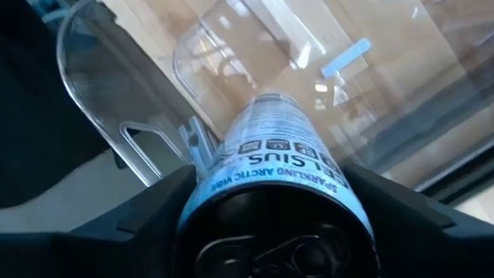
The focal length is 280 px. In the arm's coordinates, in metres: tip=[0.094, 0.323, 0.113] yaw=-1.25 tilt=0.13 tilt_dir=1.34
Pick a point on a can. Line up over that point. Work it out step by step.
Can: pixel (272, 206)
Going straight down, the gripper lands at: (271, 175)
Offset right in the picture ≈ 0.001 m
Offset up in the picture ≈ 0.011 m, after correcting for the viewing angle (in raw pixels, the point is below the landing spot)
Picture right, in the arm's axes = (cos(yaw), sin(yaw)) = (cos(-1.25), sin(-1.25)) = (0.315, -0.949)
Picture up, in the arm's axes = (-sin(yaw), cos(yaw)) = (0.949, 0.315)
Move = offset right × picture right + offset up × picture up = 0.001 × (0.315, -0.949) + 0.011 × (0.949, 0.315) = (0.011, 0.003) m
Goal = tip + move = (0.094, 0.323) + (0.011, 0.003) = (0.105, 0.326) m
Length of the move = √(0.011² + 0.003²) = 0.011 m
Already lined up (within 0.02 m)? 0.011 < 0.02, so yes
